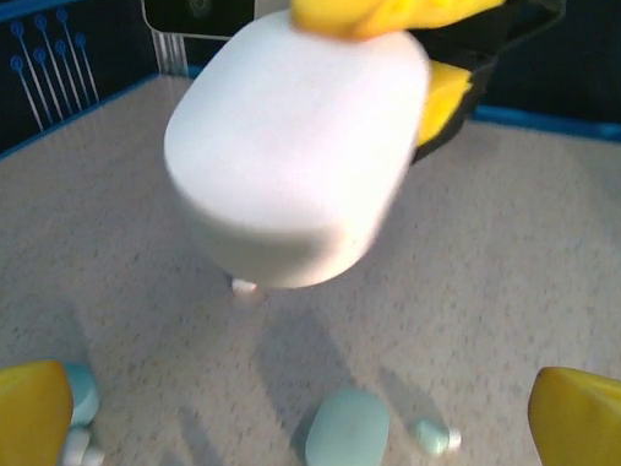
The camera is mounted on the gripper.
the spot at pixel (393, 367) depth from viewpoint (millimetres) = 326
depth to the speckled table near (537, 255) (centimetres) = 41
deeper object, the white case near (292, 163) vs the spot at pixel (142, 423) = spot at pixel (142, 423)
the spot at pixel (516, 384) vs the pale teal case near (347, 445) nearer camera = pale teal case near (347, 445)
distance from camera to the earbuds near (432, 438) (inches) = 11
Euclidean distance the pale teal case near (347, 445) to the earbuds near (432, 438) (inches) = 2
